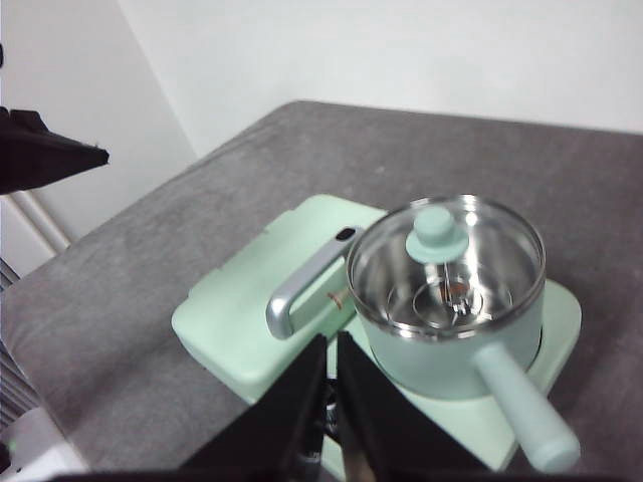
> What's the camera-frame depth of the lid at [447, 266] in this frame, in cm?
36.5
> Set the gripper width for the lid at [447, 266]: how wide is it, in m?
0.153
